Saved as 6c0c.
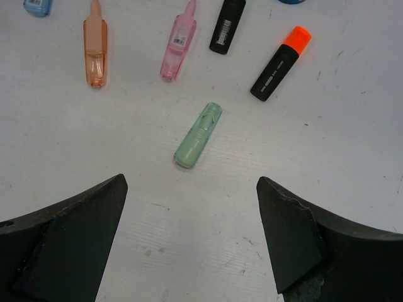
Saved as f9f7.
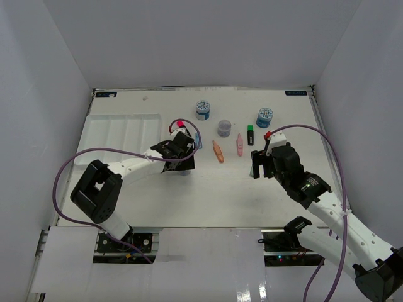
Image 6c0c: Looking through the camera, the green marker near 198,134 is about 11.4 in away.
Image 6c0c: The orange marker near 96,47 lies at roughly 11.6 in from the camera.
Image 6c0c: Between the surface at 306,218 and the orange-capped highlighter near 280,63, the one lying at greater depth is the orange-capped highlighter near 280,63.
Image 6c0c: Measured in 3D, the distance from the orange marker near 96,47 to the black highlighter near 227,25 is 6.3 in.
